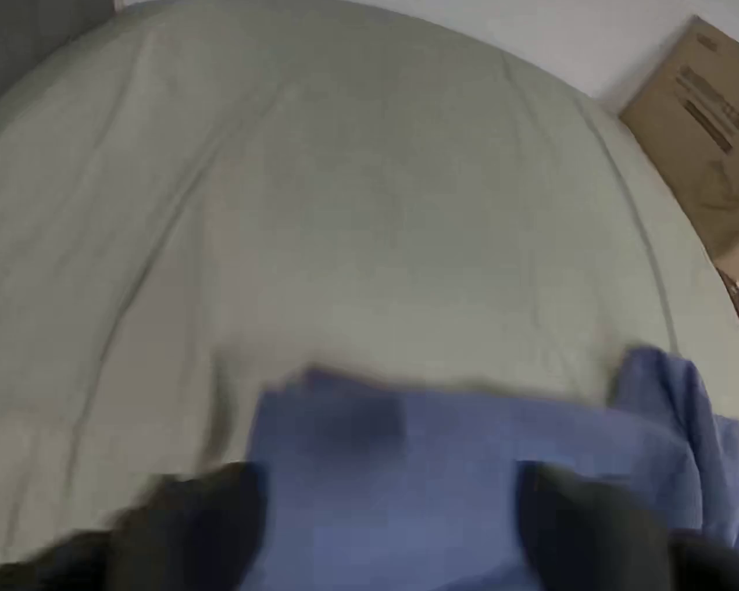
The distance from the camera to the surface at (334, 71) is 0.33 m.
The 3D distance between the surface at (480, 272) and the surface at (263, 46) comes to 0.40 m.
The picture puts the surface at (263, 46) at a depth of 0.35 m.
